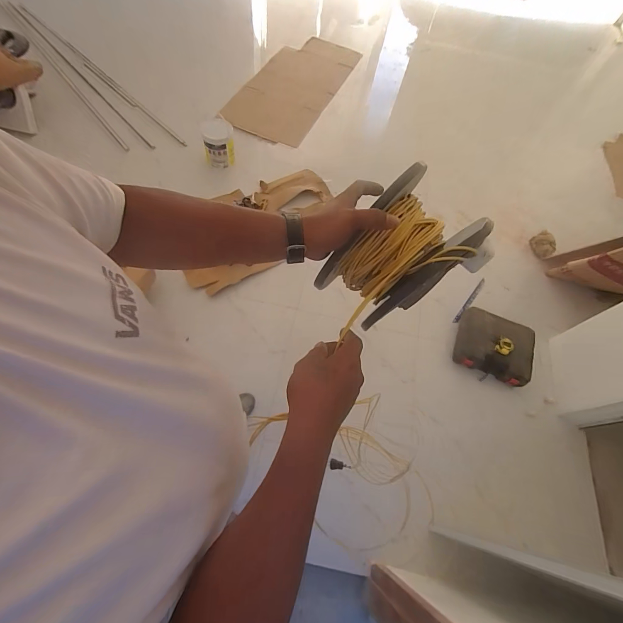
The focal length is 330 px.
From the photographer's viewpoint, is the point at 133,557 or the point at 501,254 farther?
the point at 501,254

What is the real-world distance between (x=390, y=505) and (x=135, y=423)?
1.250 m

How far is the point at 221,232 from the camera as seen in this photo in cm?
42.2

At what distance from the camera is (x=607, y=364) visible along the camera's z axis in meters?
1.420

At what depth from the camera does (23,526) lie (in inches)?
6.22

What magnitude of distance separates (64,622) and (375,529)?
129.5 centimetres

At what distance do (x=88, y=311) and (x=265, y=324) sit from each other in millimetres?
1360

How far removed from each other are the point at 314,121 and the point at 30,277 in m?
2.631

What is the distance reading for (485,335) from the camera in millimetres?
1614

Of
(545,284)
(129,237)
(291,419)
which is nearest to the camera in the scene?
(291,419)

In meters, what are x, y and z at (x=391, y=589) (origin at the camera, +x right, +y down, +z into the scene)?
(0.234, 0.808, 0.957)

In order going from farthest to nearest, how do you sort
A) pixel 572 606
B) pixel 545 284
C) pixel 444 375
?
pixel 545 284, pixel 444 375, pixel 572 606

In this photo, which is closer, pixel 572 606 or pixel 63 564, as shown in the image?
pixel 63 564

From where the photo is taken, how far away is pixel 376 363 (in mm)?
1525

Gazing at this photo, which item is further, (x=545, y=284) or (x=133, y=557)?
(x=545, y=284)

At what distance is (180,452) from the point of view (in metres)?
0.281

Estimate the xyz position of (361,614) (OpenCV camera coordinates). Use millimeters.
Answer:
(177, 1085, 1176)

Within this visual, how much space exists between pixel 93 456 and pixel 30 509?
4.2 centimetres

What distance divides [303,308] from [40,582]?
1470 millimetres

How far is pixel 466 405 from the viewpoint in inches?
60.74

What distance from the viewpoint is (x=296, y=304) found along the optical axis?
1631 mm

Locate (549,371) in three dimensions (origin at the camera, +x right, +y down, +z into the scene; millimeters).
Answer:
(1214, 303, 1676)

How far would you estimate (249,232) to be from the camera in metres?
0.424
